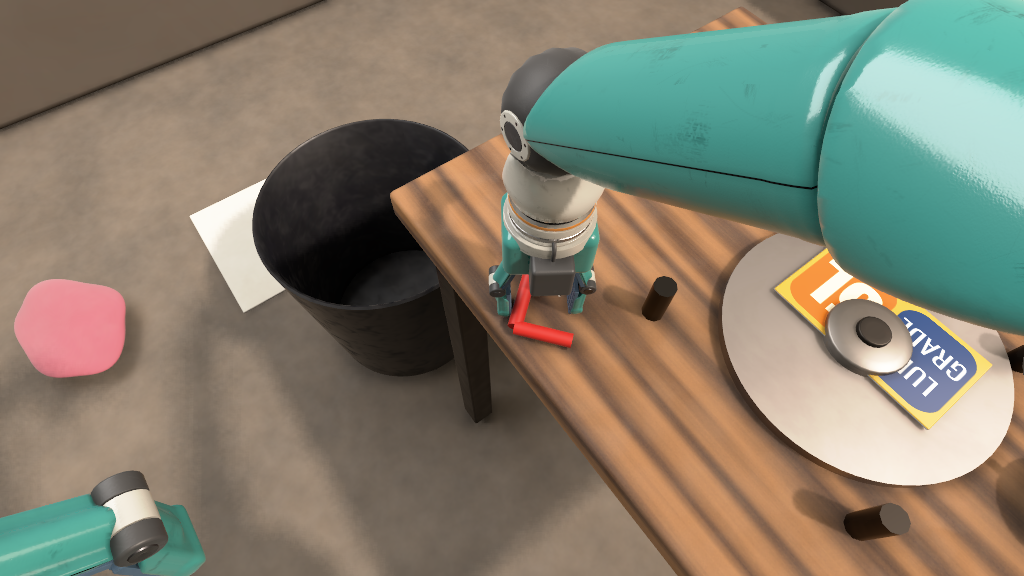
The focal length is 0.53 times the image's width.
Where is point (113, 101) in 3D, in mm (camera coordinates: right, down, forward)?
(-1255, -587, 1755)

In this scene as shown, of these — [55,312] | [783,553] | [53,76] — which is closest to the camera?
[783,553]

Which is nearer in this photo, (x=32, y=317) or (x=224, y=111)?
(x=32, y=317)

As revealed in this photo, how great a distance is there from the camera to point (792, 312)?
20.93 inches

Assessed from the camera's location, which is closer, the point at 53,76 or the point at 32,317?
the point at 32,317

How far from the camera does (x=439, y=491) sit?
120.1 centimetres

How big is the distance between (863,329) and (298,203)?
1.030 meters

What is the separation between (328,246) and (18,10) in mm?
1125

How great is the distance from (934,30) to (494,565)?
118.8 centimetres

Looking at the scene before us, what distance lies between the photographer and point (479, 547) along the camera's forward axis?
3.769 feet

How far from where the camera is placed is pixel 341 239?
4.384 ft

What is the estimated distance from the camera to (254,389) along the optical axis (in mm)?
1306

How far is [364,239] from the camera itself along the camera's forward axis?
139.6 centimetres

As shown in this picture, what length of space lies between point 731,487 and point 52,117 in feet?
7.045

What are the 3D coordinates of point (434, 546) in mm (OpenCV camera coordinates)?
(-160, 533, 1149)

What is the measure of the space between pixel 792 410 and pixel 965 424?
0.485 feet

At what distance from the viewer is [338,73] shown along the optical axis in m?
1.830

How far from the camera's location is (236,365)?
133.4 centimetres

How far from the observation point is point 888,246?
0.450ft

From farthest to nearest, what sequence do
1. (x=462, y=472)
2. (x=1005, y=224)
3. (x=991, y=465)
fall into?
1. (x=462, y=472)
2. (x=991, y=465)
3. (x=1005, y=224)

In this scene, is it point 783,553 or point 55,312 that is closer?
point 783,553

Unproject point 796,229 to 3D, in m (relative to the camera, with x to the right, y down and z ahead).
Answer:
(0.090, -0.018, 0.176)

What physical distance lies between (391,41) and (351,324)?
1.293 meters
